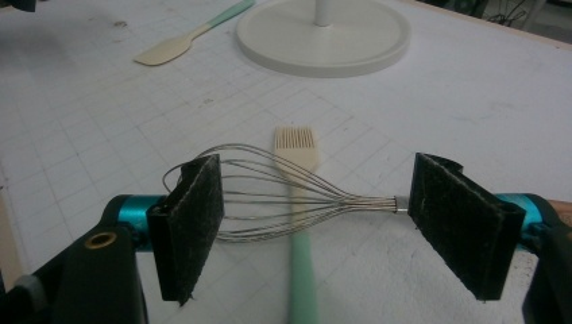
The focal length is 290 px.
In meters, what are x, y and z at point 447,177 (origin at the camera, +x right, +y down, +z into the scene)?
(0.046, 0.005, 0.083)

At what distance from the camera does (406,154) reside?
218mm

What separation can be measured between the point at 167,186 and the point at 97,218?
4.6 cm

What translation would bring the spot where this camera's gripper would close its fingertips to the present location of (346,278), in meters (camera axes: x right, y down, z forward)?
(0.023, 0.057, 0.045)

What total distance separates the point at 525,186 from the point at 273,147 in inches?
6.90

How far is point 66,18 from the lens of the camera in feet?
1.363

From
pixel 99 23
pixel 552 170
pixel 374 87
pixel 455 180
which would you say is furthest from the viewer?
pixel 99 23

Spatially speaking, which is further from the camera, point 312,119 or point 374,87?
point 374,87

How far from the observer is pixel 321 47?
0.312 m

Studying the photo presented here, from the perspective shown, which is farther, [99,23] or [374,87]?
[99,23]

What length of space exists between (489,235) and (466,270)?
1.4cm

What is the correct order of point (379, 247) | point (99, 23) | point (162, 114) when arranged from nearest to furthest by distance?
point (379, 247)
point (162, 114)
point (99, 23)

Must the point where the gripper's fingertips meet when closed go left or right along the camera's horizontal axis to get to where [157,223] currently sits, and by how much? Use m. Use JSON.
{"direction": "left", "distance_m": 0.038}

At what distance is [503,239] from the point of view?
65 mm

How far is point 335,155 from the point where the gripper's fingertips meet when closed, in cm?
11.0

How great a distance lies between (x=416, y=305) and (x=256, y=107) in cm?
19.0

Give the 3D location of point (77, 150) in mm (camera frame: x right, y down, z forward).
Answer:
(-165, -8, 230)

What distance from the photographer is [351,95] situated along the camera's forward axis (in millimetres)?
271

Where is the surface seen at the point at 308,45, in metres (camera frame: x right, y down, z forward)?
(0.024, -0.126, 0.318)

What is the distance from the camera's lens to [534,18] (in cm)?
164.5

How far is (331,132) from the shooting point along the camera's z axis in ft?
0.775

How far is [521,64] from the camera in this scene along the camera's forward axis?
0.301 meters

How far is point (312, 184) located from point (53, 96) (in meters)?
0.269

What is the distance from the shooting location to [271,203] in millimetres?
192

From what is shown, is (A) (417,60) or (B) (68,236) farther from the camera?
(A) (417,60)

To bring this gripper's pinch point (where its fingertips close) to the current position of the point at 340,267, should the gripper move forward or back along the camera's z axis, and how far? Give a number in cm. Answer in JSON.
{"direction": "forward", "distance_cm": 4.9}

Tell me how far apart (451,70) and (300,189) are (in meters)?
0.217
